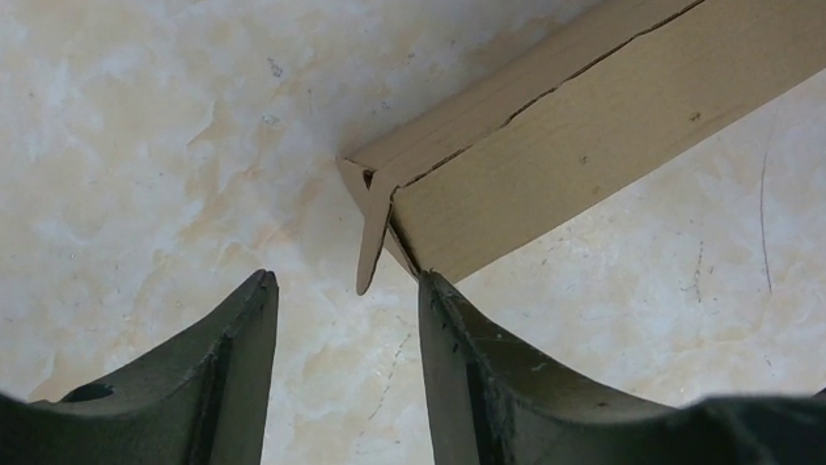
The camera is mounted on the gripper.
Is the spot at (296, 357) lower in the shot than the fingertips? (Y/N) Y
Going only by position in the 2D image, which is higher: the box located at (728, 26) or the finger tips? the box located at (728, 26)
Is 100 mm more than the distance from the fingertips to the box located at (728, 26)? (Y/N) N
